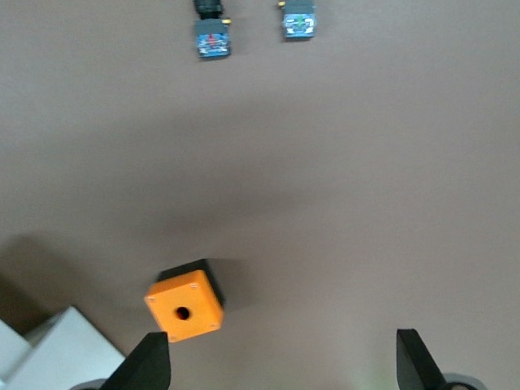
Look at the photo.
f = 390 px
Width across the orange box at (184, 300), please. Answer: 3.6in
